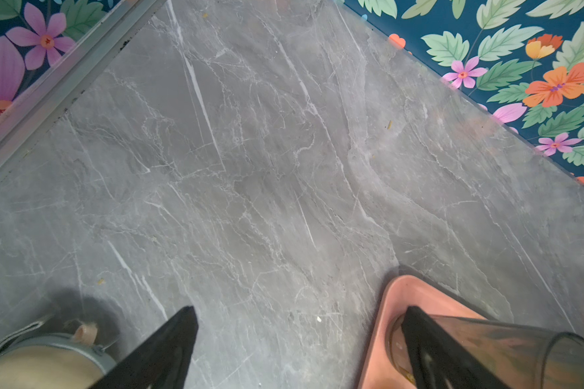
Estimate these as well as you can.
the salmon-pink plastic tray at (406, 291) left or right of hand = Right
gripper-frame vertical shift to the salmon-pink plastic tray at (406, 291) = Down by 5.1 inches
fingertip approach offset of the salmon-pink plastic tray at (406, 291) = 4.8 inches
